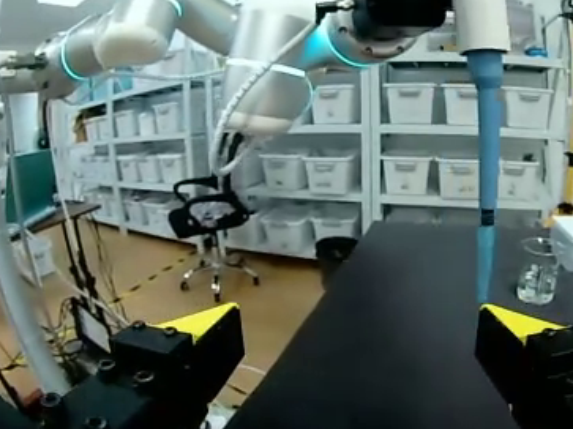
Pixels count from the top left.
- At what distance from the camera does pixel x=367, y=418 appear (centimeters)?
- 25.4 cm
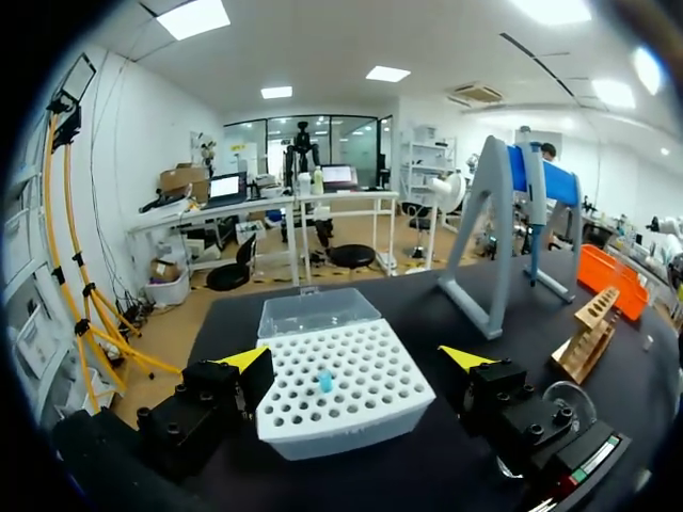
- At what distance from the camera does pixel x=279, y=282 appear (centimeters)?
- 196.6 cm
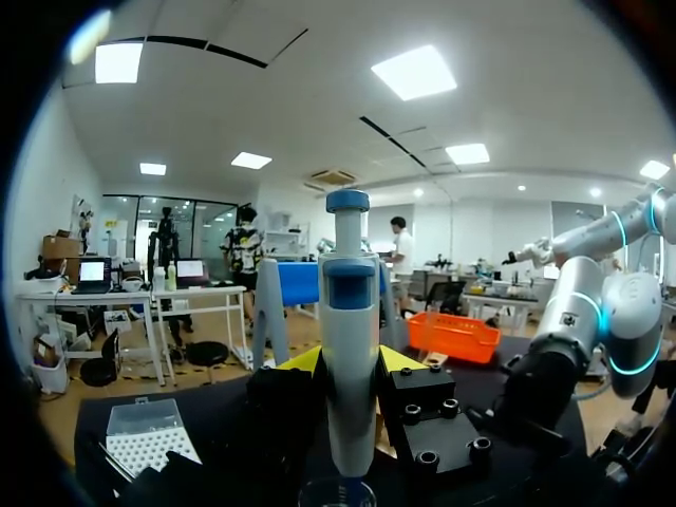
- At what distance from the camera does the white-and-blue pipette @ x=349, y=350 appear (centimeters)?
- 9.6 cm
